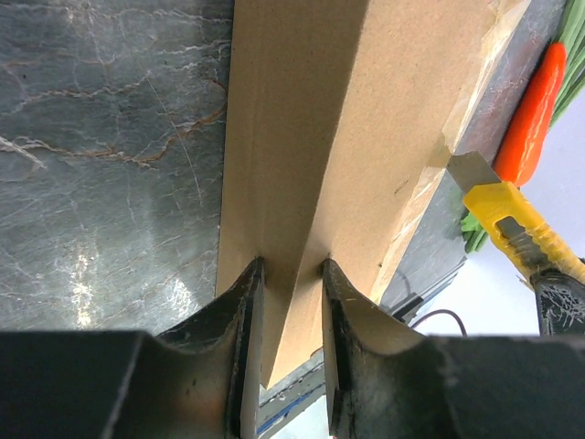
> Would the carrot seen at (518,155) have to move leftward in the picture to reach its centre?
yes
> Sorting the image centre and the carrot by x ascending, which comes first, the object or the centre?
the centre
